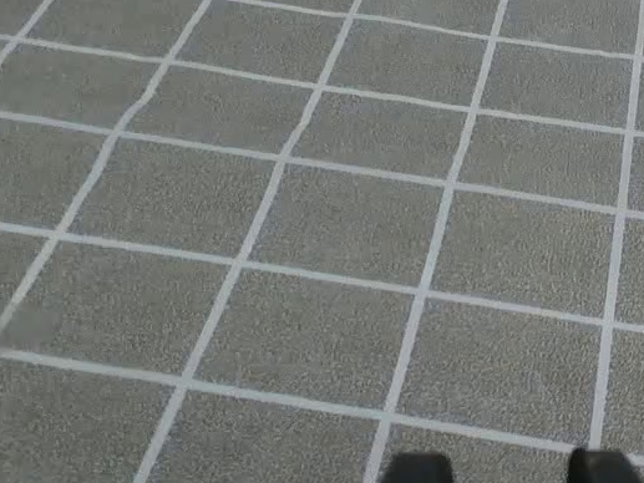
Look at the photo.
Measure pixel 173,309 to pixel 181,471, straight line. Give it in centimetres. 4.8 cm
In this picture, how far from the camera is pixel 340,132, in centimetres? 33.9 cm
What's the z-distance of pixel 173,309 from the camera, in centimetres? 29.0 cm
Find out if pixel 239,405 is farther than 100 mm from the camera yes
